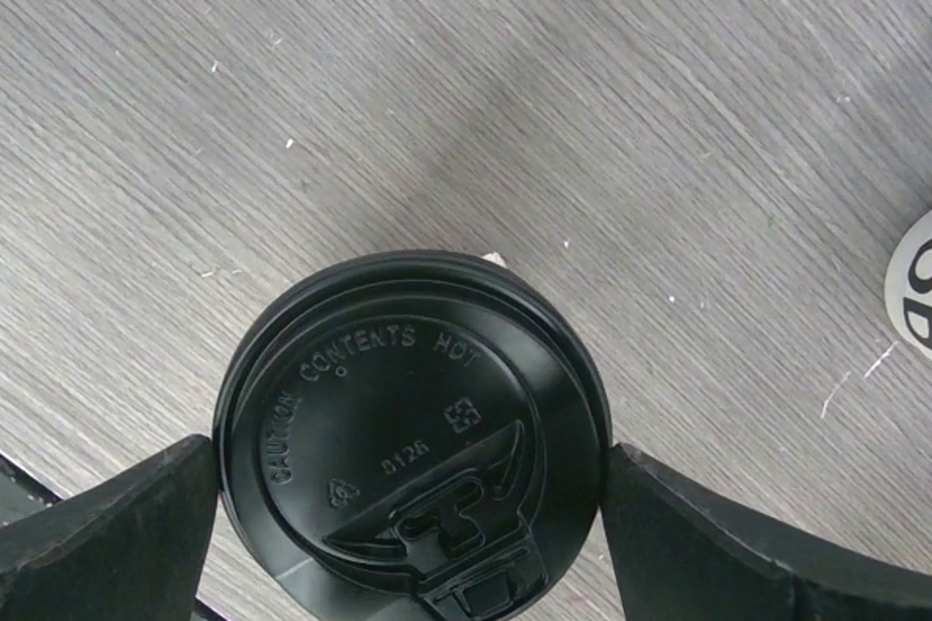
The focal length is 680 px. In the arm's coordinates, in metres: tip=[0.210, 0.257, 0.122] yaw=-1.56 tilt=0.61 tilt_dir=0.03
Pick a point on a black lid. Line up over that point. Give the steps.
Black lid: at (412, 432)
Going straight down, the gripper lands at: (406, 456)
Gap right in the image ≈ 0.002 m
Gap up in the image ≈ 0.008 m
Image right, in the arm's axes = (cos(yaw), sin(yaw)) = (cos(-1.56), sin(-1.56)) = (0.011, -1.000)
Image up, in the arm's axes = (-sin(yaw), cos(yaw)) = (1.000, 0.011)
Move = gap right * image right + gap up * image up = 0.002 * (0.011, -1.000) + 0.008 * (1.000, 0.011) = (0.008, -0.002) m
New position = tip + move = (0.210, 0.257) + (0.008, -0.002) = (0.218, 0.255) m
Length of the move = sqrt(0.008^2 + (-0.002)^2) = 0.008 m
Lined up before the move (within 0.02 m)? 0.008 < 0.02, so yes
